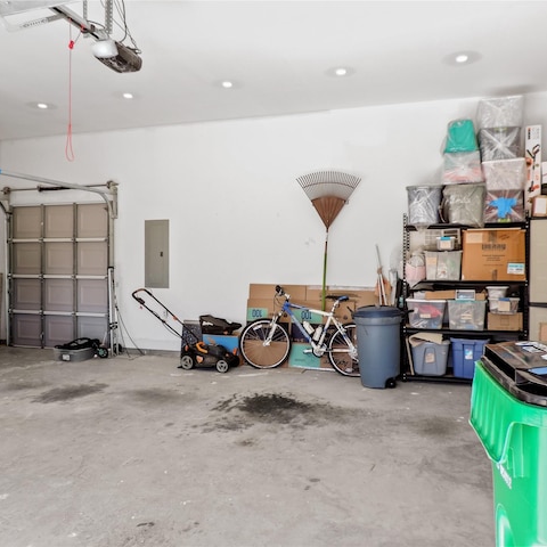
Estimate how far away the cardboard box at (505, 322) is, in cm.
440.2
